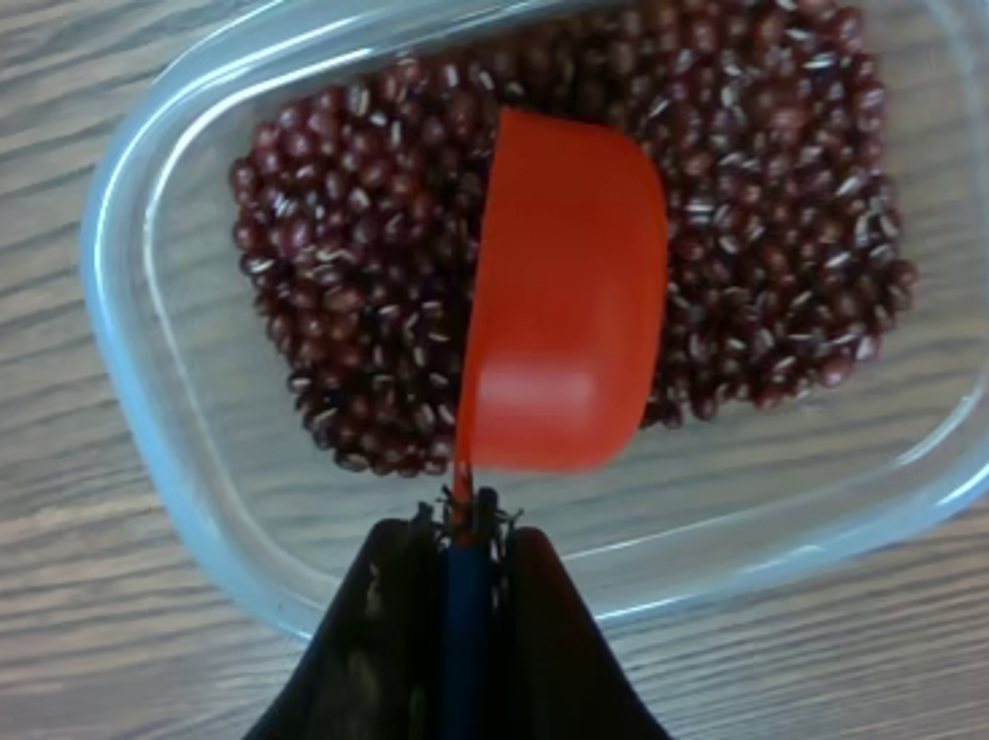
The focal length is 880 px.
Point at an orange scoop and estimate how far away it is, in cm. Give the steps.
Pixel: (576, 217)
Edges: (547, 470), (590, 124)
Size in pixels = sqrt((590 - 547)^2 + (470 - 124)^2) = 349 px
Actual size ≈ 6.0 cm
Distance from the camera = focal length * actual size / size in pixels = 880 * 6.0 / 349 = 15.1 cm
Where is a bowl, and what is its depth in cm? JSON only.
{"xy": [744, 498], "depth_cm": 23.6}
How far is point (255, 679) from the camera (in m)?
0.25
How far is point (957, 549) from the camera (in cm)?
24.3
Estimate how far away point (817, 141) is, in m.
0.17
